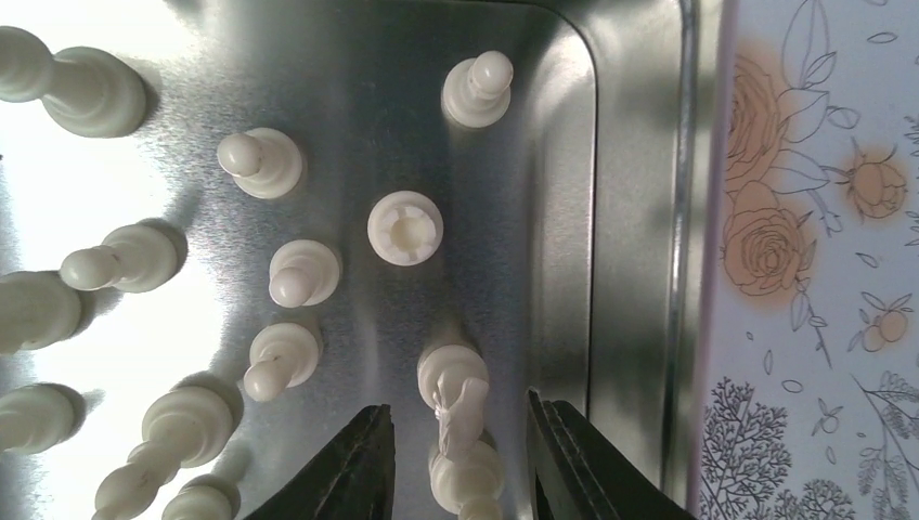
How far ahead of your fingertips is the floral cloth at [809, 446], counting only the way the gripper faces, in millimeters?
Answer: 40
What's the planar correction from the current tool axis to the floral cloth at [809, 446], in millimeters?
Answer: 109 to the right, 45 down
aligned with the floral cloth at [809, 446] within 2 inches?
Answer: No.
